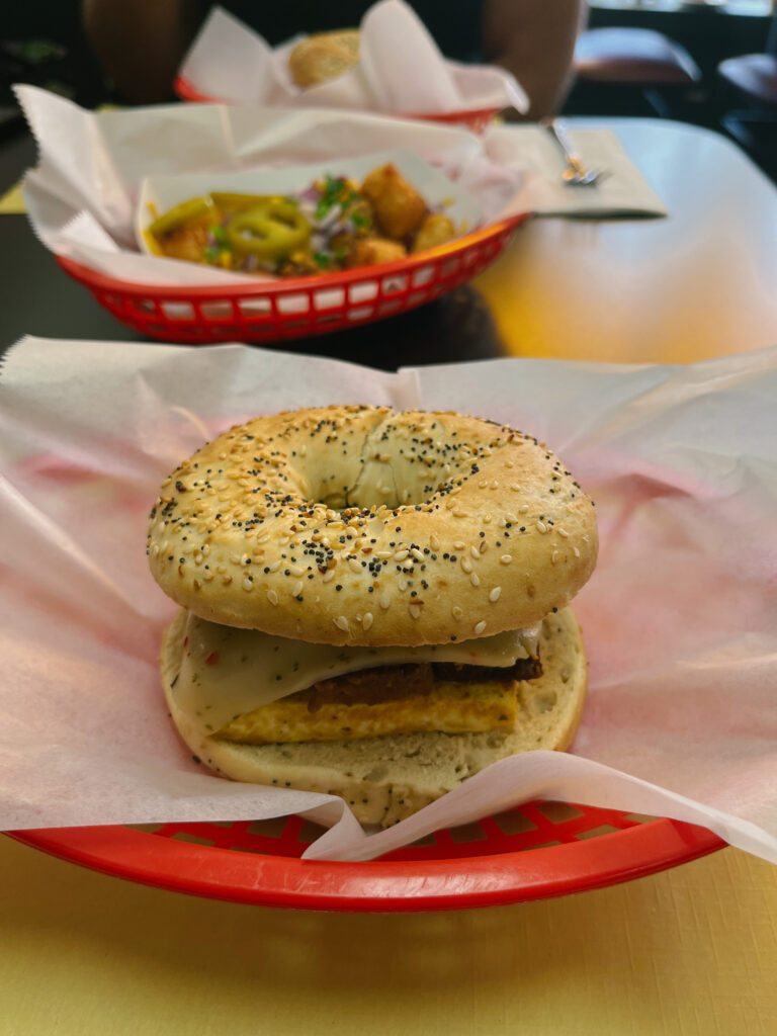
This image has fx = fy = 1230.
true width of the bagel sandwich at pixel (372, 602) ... 11.4 cm
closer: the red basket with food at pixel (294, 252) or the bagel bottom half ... The bagel bottom half
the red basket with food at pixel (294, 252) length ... 20.7 cm
